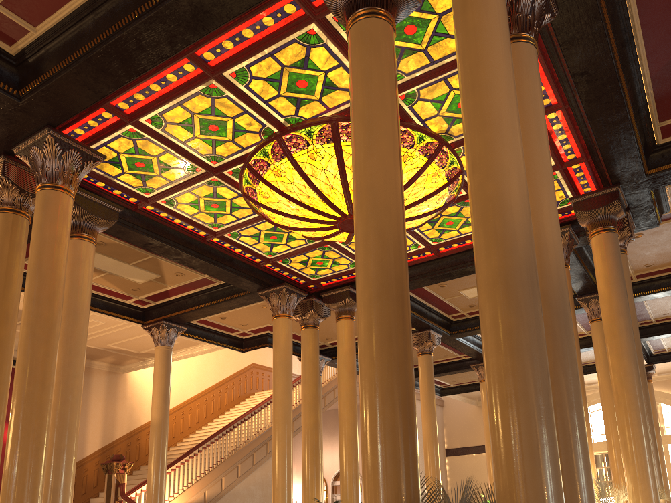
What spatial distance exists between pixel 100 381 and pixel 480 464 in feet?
52.9

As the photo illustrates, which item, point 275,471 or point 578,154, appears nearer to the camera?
point 578,154

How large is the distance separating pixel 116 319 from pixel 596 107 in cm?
1078

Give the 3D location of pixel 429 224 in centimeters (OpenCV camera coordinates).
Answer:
(147, -42, 925)

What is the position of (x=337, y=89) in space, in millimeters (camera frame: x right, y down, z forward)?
(9, -1659, 6482)

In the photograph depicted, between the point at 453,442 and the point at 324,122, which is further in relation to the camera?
the point at 453,442

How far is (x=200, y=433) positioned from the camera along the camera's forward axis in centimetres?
1818

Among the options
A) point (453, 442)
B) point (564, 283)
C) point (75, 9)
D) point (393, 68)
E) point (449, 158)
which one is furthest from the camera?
point (453, 442)

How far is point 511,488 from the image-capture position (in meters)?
2.73

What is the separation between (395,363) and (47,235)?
444 cm

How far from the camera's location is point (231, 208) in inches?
342

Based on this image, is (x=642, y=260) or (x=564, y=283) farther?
(x=642, y=260)

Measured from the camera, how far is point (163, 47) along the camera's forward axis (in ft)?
18.2

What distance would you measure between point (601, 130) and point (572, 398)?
13.5 ft

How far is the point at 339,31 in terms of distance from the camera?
5.79 meters

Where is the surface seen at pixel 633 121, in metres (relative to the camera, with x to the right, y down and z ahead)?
(3.29, -1.44, 6.58)

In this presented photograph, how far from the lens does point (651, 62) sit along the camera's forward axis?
618cm

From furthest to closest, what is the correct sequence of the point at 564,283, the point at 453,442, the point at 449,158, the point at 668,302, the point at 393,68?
the point at 453,442, the point at 668,302, the point at 449,158, the point at 393,68, the point at 564,283

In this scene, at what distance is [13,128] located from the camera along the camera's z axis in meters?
6.54

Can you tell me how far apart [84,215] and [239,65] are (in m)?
2.94

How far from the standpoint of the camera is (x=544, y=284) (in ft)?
12.7

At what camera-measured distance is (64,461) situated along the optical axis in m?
6.46

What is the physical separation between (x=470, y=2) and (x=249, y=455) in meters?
13.5
